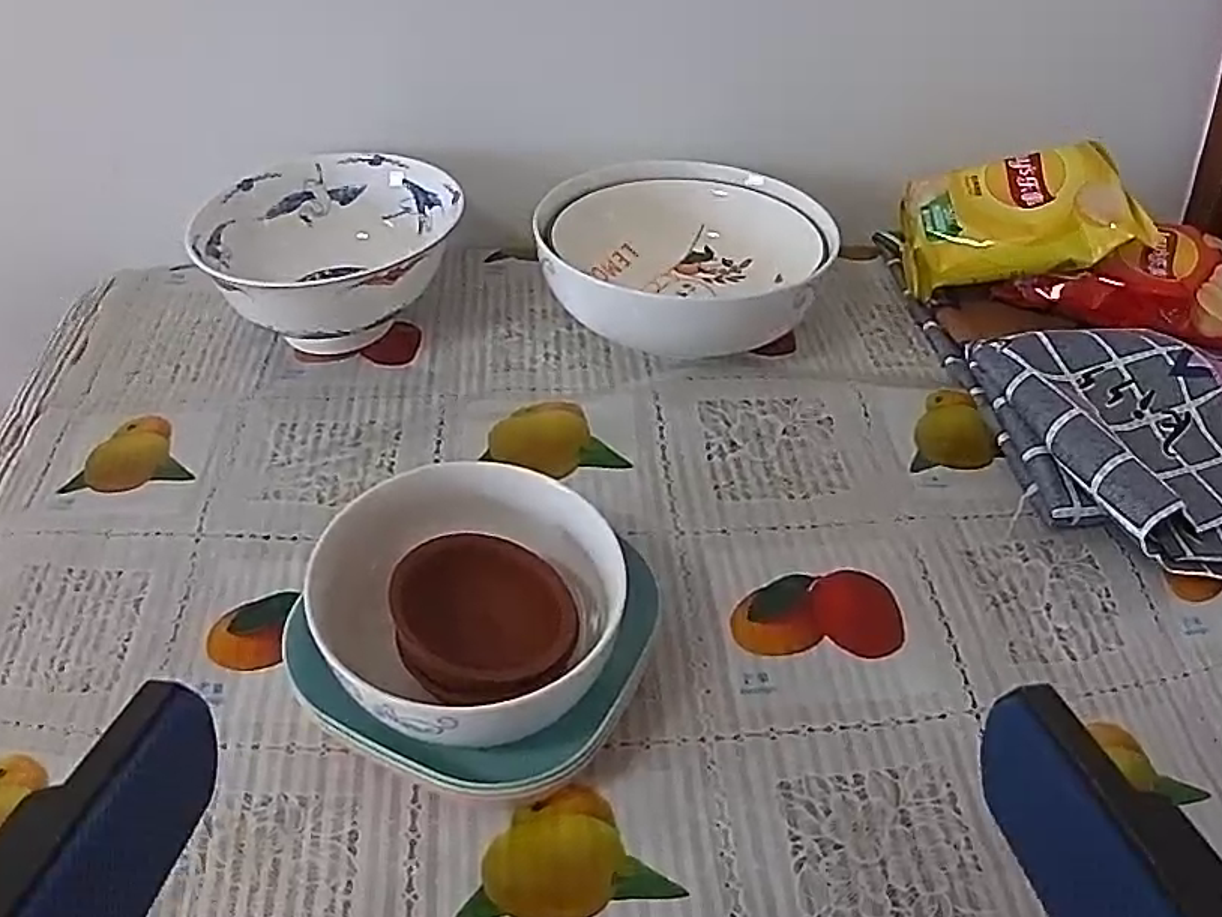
Prompt: Assuming x increases rightward, does the blue-patterned bowl at (x=326, y=243) have a larger x-coordinate than the image's centre pixel?
Response: no

Prompt: If the folded checked cloth at (x=1186, y=446) were nudged toward the picture's centre line, which way would it travel, left or right?
Response: left

Prompt: Suppose the blue-patterned bowl at (x=326, y=243) gets flicked horizontally so it crosses the whole picture before leaving. Does it go left or right?
Response: right

